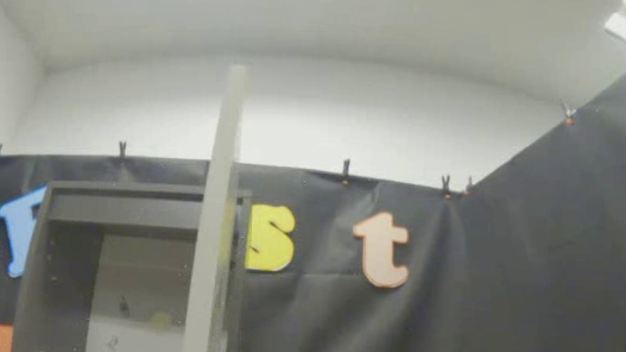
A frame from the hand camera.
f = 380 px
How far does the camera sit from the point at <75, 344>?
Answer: 0.636 metres
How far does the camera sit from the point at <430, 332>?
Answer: 1.003 metres
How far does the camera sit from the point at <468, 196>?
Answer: 1.240 metres
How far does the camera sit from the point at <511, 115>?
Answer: 1.963 metres
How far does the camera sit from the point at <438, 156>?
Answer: 1.675 metres
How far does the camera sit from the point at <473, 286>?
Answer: 1.060 metres
